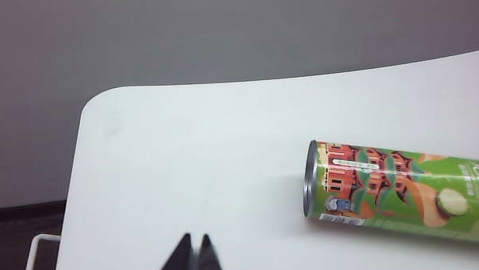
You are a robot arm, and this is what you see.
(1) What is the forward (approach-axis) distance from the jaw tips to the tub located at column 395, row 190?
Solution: 14.5 centimetres
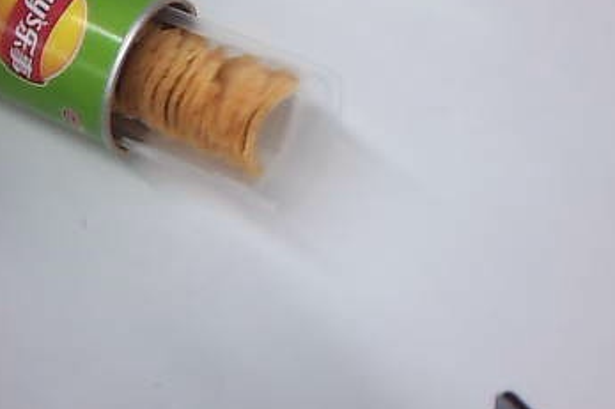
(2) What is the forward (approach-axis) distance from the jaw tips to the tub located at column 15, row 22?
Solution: 21.2 centimetres
